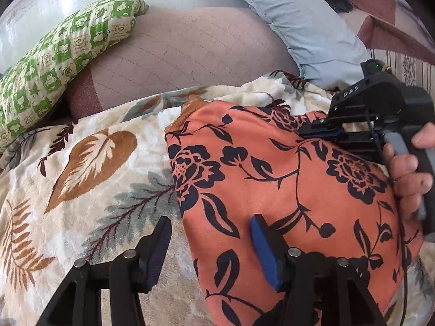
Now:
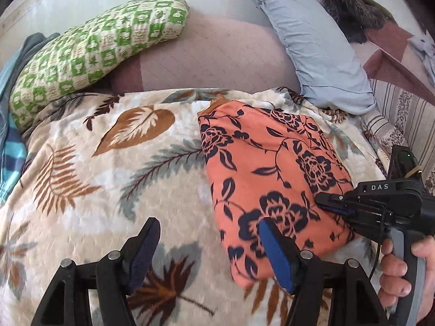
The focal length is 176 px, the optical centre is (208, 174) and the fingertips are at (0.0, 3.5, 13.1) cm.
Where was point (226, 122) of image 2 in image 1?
[206, 135]
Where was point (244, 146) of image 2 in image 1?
[243, 183]
